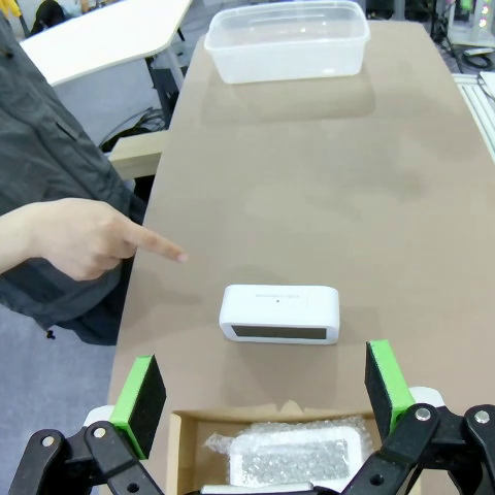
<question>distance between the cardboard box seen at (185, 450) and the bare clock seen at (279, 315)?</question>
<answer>17.8 cm</answer>
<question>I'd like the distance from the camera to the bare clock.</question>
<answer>40.2 cm</answer>
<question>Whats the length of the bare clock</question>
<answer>13.2 cm</answer>
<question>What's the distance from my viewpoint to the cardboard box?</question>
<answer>34.7 cm</answer>
